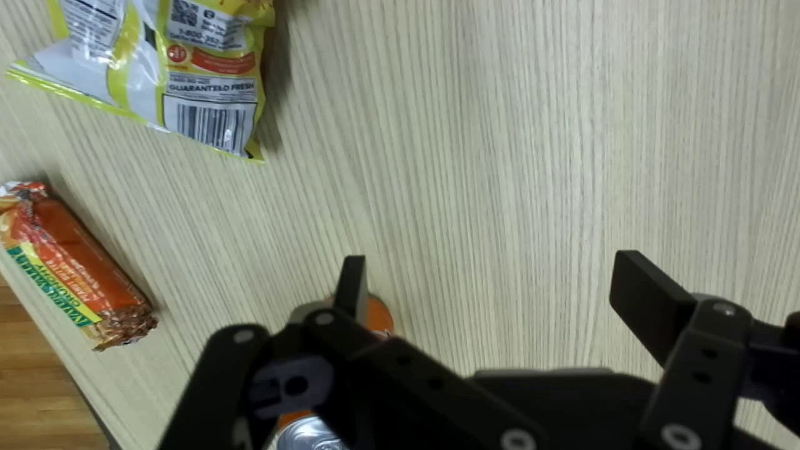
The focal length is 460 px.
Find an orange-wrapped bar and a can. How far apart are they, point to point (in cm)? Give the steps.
Orange-wrapped bar: pixel (77, 266), depth ≈ 28.6 cm
Can: pixel (379, 315), depth ≈ 30.4 cm
Difference across the image ≈ 19.1 cm
Depth difference = 30.4 - 28.6 = 1.8 cm
Straight-line distance = √(difference across the image² + depth difference²) = √(19.1² + 1.8²) = 19.2 cm
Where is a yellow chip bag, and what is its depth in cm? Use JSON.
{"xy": [207, 69], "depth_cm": 21.1}
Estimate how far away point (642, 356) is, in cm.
33.3
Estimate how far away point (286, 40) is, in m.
0.244
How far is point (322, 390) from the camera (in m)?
0.109
